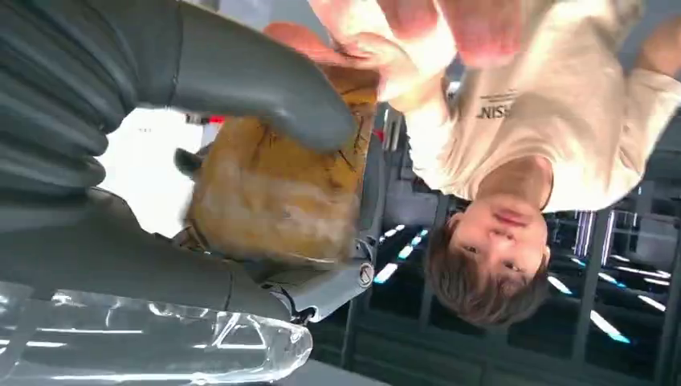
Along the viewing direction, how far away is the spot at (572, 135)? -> About 58.6 centimeters.
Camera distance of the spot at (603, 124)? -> About 59.0 centimeters.
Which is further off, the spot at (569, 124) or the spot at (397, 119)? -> The spot at (397, 119).
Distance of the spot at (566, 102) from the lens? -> About 59.5 centimeters.
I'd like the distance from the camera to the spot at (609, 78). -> About 58.5 centimeters.
